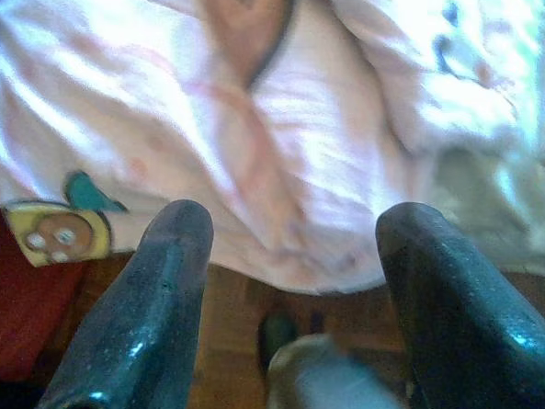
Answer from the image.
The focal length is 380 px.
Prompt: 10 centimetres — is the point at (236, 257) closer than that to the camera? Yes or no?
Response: no

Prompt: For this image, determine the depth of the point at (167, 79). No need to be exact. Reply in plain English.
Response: Estimated at 24 centimetres.

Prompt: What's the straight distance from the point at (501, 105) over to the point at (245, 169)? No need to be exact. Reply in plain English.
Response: Straight line: 18 centimetres.

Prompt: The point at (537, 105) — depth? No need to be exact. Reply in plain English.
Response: Looks like 26 centimetres.

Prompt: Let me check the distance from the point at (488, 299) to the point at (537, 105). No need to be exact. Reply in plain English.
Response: 26 centimetres or so.

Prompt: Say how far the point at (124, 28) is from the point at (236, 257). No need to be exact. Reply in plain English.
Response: ~17 centimetres

